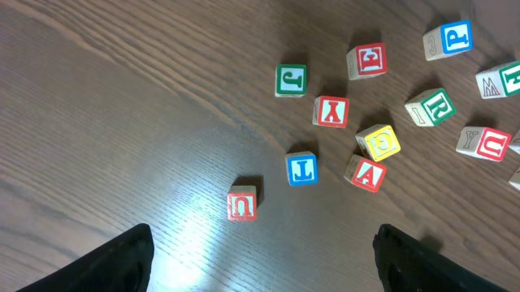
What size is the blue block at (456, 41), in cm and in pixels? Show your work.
True size ≈ 3.0 cm
Endpoints: (454, 22), (458, 52)
Apparent size = sqrt((458 - 454)^2 + (52 - 22)^2) = 30 px
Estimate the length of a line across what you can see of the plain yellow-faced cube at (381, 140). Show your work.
True size ≈ 3.7 cm
Endpoints: (362, 150), (394, 134)
Apparent size = sqrt((394 - 362)^2 + (150 - 134)^2) = 36 px
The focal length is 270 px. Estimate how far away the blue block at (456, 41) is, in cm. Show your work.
Depth = focal length * true size / apparent size = 270 * 3.0 / 30 = 27.0 cm
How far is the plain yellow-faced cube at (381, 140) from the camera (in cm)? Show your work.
Depth = focal length * true size / apparent size = 270 * 3.7 / 36 = 27.8 cm
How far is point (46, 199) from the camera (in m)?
0.312
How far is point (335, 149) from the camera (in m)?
0.305
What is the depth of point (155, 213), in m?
0.314
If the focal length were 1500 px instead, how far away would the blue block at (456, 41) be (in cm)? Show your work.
Depth = focal length * true size / apparent size = 1500 * 3.0 / 30 = 150.0 cm
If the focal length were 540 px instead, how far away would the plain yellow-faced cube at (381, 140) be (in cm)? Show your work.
Depth = focal length * true size / apparent size = 540 * 3.7 / 36 = 55.5 cm
